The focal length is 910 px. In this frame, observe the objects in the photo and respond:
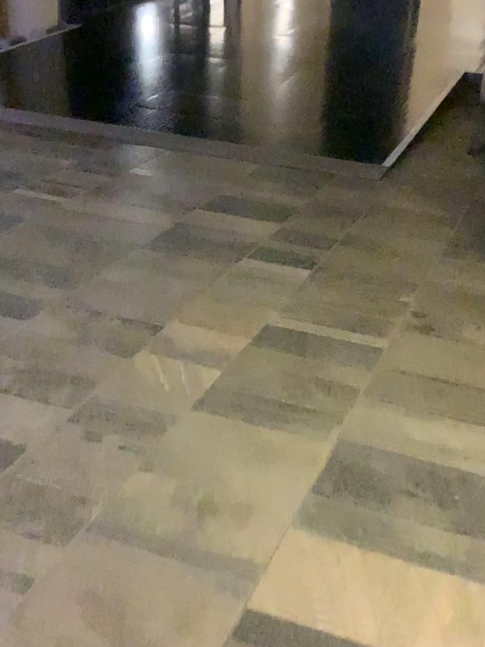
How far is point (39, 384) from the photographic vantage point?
9.35 feet

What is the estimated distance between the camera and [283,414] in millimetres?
2769

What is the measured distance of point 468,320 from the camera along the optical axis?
3487mm

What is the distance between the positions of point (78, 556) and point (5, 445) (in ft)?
1.74

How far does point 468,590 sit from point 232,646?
0.58 meters

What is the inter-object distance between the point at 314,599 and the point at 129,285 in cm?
182

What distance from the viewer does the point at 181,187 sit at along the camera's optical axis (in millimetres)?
4837

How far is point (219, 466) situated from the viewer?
2.51 m

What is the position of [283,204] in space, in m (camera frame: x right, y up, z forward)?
(0.21, 0.60, 4.63)

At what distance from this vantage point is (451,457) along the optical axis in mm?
2606

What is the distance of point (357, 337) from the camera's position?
329 centimetres

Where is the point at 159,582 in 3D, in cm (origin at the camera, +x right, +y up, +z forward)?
(-19, -58, 206)

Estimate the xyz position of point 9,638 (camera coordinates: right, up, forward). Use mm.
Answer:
(-480, -648, 1884)

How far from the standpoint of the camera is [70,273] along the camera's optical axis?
144 inches

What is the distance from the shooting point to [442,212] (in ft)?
15.0
